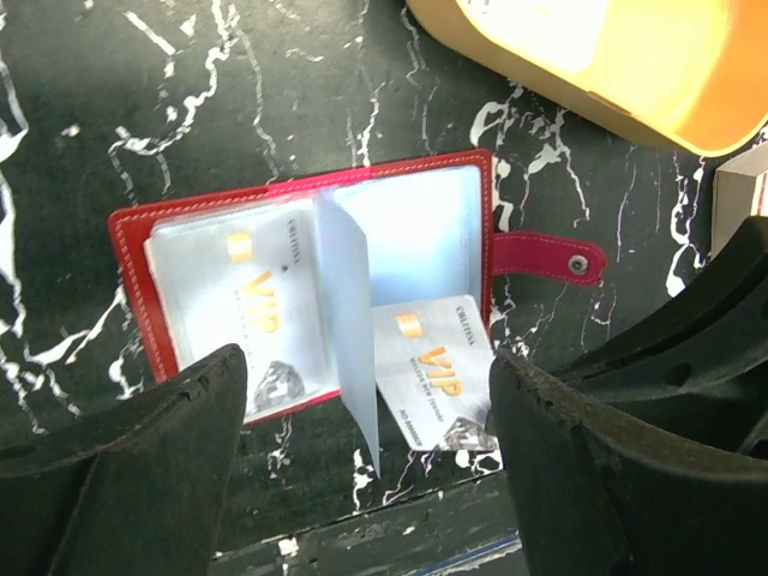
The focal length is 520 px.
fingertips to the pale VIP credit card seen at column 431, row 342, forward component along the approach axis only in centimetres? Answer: 3.1
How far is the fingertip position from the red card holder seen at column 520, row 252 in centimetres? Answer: 13.3
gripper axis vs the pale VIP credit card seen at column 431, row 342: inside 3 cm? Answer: no
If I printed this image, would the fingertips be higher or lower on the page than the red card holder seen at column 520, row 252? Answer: lower
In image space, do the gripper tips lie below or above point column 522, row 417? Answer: above
